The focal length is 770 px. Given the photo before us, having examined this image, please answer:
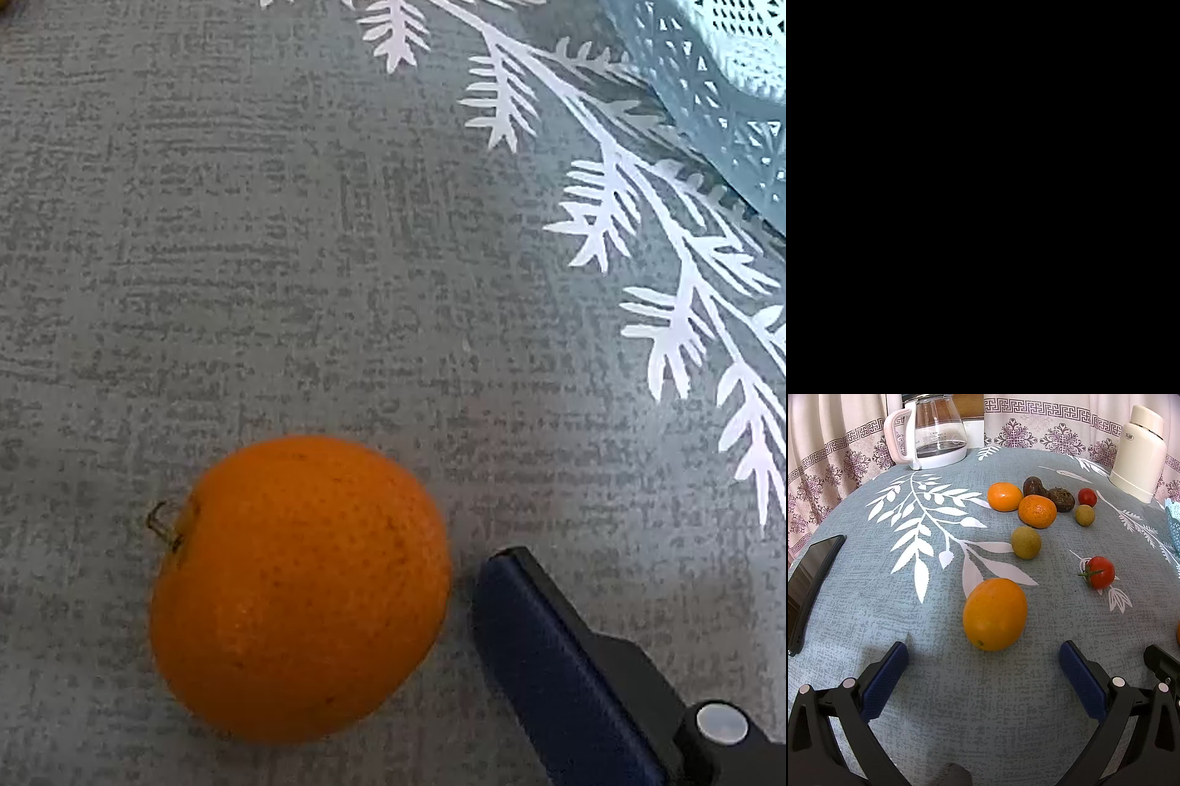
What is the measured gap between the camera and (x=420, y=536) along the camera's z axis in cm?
9.0

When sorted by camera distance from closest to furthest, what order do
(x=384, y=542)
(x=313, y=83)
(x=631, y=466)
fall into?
1. (x=384, y=542)
2. (x=631, y=466)
3. (x=313, y=83)

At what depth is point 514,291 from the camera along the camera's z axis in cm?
14.8

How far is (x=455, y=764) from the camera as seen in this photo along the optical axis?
0.10 metres

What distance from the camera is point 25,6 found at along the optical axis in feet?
0.57

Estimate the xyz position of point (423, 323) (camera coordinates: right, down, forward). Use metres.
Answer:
(0.005, -0.012, 0.139)

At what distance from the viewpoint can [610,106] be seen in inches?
7.55

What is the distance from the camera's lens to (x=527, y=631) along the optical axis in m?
0.10

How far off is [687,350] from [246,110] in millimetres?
107

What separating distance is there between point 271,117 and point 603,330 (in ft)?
0.28

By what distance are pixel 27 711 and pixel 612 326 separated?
12.2cm

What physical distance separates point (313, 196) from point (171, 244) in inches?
1.22

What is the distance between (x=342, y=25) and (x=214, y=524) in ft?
0.48

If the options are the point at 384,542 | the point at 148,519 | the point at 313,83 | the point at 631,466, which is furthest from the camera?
the point at 313,83

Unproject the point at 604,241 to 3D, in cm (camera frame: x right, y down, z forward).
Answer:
(4.7, -3.1, 16.2)

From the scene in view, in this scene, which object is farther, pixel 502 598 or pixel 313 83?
pixel 313 83

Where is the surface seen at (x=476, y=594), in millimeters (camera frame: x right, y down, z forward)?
(14, 30, 114)

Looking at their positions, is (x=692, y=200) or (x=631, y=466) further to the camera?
(x=692, y=200)

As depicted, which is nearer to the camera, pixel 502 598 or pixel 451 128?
pixel 502 598

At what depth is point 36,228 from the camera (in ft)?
0.44

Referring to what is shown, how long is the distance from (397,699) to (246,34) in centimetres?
15.6

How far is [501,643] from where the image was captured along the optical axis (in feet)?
0.35

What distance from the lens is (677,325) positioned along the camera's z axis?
0.15m
